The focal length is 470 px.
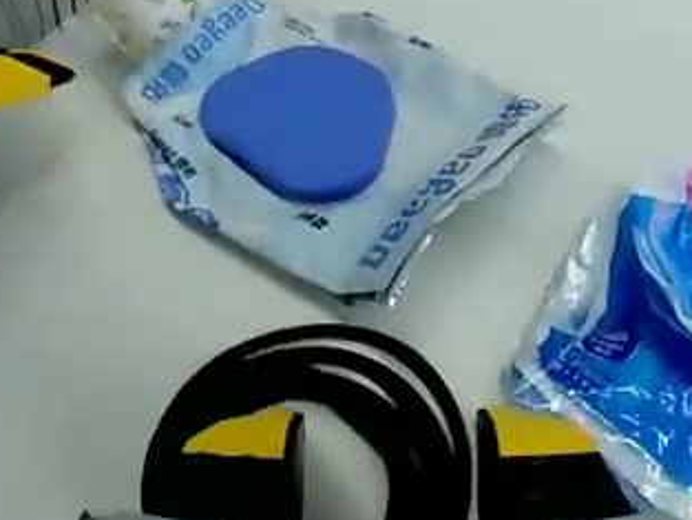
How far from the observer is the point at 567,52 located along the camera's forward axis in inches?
7.51

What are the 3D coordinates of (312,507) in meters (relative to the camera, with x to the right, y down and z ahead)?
(-0.011, 0.075, 0.127)

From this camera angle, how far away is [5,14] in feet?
3.771

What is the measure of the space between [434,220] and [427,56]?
0.313 ft

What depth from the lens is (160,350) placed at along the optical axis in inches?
6.64

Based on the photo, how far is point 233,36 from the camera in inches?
9.54

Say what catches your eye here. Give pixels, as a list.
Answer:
- coiled black cable [306, 494]

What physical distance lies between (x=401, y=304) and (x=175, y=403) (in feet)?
0.278

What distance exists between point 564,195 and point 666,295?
2.48 inches

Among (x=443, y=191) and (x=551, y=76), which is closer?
(x=443, y=191)

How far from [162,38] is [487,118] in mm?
197

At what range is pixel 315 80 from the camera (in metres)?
0.204

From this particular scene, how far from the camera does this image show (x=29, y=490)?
0.492ft

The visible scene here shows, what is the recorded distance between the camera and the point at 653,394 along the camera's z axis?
107 mm

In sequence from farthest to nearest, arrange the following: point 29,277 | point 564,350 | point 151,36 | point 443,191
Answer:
point 151,36, point 29,277, point 443,191, point 564,350

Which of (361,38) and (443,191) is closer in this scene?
(443,191)

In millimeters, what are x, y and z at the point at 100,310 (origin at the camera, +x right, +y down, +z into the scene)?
(-108, 25, 186)

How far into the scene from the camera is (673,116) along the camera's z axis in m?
0.157
